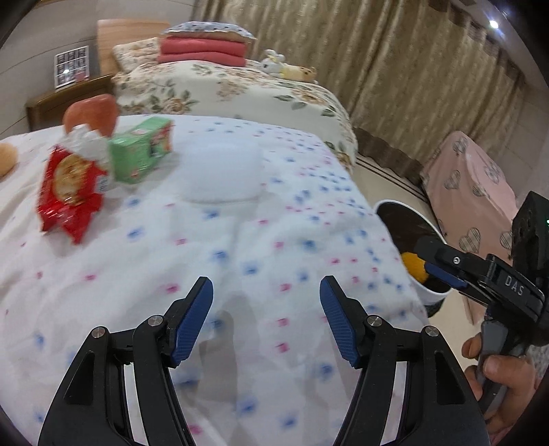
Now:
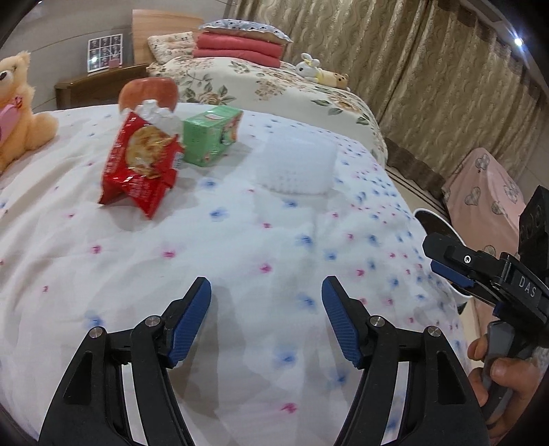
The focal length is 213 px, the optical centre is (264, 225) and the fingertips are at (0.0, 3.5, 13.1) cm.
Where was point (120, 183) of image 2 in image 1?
[48, 214]
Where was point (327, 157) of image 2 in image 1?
[250, 161]
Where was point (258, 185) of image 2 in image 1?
[179, 198]
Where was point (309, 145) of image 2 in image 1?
[231, 150]
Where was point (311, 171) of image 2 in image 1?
[232, 176]
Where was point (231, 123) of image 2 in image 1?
[161, 135]
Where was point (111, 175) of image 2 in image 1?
[42, 207]
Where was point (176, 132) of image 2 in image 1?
[103, 154]
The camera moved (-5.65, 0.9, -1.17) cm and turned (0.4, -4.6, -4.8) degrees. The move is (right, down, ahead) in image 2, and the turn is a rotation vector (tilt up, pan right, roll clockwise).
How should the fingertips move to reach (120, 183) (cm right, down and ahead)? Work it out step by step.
Same point in image 1: (48, 214)
Lens distortion: too large to triangulate
Depth ≈ 13.0 cm
Right of the camera ≈ -10.7 cm
Down from the camera ≈ -3.1 cm
From the fingertips = (right, down, depth) - fingertips = (-10.7, -3.1, 13.0) - (0.0, 3.5, 13.1) = (-10.7, -6.6, -0.1) cm
Is that point where the fingertips would close? no
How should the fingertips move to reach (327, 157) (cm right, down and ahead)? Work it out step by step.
Same point in image 1: (250, 161)
Lens distortion: too large to triangulate
Depth ≈ 20.9 cm
Right of the camera ≈ 6.7 cm
Down from the camera ≈ -7.1 cm
From the fingertips = (right, down, depth) - fingertips = (6.7, -7.1, 20.9) - (0.0, 3.5, 13.1) = (6.7, -10.6, 7.8) cm
Is that point where the fingertips would close? no
